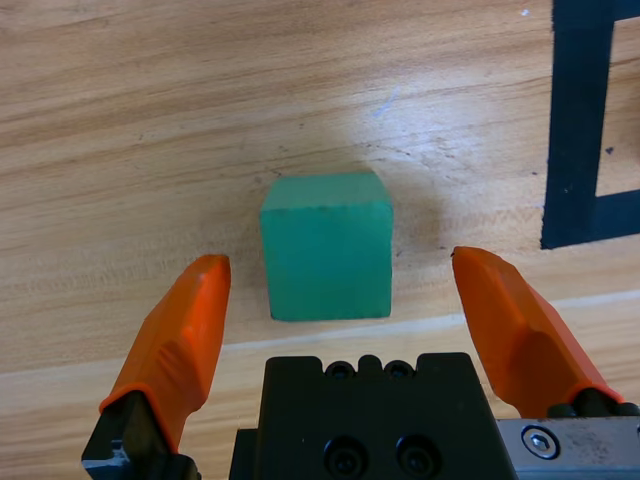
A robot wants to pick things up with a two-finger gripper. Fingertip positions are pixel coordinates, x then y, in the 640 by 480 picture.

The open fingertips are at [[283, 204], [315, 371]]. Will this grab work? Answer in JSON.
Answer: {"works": false, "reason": "finger_hits_object"}

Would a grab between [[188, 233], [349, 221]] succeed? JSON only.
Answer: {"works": false, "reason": "finger_hits_object"}

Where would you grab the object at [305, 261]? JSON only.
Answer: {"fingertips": [[247, 237], [409, 226]]}

